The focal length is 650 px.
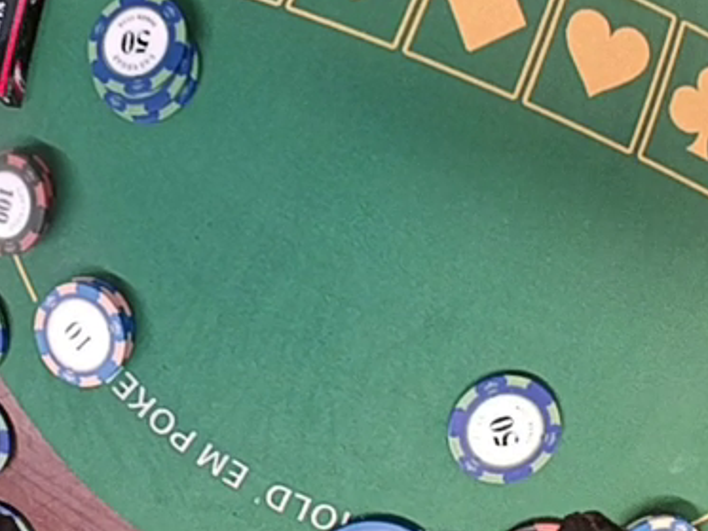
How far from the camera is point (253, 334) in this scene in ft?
0.746

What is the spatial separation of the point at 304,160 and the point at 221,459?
11.5cm

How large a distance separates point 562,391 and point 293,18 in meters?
0.163

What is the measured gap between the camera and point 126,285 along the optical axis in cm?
23.1

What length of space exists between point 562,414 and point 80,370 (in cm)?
17.7

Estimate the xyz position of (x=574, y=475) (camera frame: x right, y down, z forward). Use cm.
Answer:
(8.1, 7.6, 21.9)

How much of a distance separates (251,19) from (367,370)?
132 millimetres

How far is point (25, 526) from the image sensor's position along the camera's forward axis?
0.801 ft

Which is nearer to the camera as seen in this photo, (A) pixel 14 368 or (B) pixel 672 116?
(B) pixel 672 116

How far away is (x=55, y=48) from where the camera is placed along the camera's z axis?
0.748 ft

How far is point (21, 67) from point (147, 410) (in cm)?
14.7

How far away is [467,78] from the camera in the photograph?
0.700 feet

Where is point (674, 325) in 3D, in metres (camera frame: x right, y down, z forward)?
(0.115, 0.022, 0.211)

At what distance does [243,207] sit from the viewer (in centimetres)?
22.5

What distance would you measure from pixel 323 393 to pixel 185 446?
0.058 meters

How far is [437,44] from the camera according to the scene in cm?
21.4

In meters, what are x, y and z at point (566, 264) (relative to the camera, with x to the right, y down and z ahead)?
(0.073, 0.000, 0.214)

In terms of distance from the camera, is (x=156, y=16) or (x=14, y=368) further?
(x=14, y=368)

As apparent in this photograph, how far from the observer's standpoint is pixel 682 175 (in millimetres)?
207

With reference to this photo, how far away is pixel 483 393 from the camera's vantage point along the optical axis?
21.8cm

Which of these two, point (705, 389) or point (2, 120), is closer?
point (705, 389)
